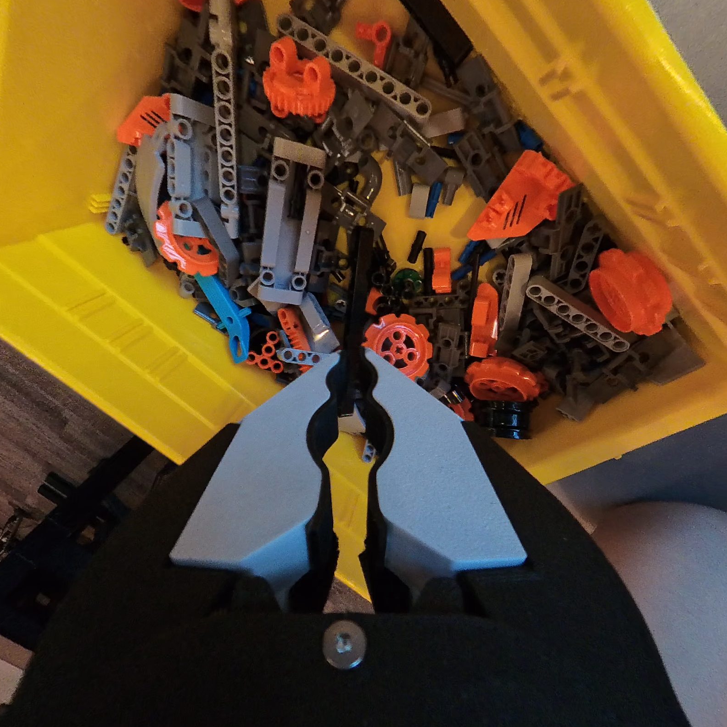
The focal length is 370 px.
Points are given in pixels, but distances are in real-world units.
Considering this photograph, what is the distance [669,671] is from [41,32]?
1.147ft

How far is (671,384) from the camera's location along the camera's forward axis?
0.170 meters

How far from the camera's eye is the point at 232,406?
21.1 cm

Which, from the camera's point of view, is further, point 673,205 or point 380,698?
point 673,205

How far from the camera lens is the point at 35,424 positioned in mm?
1656

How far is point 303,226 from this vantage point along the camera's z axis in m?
0.181

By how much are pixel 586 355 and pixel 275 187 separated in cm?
17.0

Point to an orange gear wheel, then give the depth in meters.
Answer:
[398,344], 0.201 meters

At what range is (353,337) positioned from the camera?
0.199 meters

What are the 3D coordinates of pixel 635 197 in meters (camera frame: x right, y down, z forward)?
(0.084, -0.051, 0.120)

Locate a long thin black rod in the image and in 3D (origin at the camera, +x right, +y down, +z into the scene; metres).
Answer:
(357, 289), at (-0.004, -0.037, 0.190)

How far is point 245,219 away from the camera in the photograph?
19.4cm

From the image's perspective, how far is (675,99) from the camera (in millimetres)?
78

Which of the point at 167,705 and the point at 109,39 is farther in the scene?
the point at 109,39

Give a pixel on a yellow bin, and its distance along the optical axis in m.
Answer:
[73, 279], 0.190 m

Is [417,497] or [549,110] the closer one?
[417,497]

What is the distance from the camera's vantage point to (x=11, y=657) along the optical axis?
74.1 cm

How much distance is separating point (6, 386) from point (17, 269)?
76.83 inches

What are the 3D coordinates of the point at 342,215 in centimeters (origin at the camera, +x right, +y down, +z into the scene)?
(-1.1, -7.2, 18.7)

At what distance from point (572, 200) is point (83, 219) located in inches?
9.61
